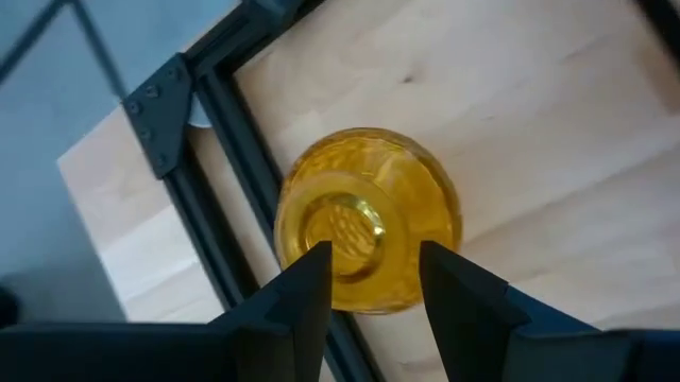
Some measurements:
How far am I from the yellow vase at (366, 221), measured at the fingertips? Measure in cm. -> 1.1 cm.
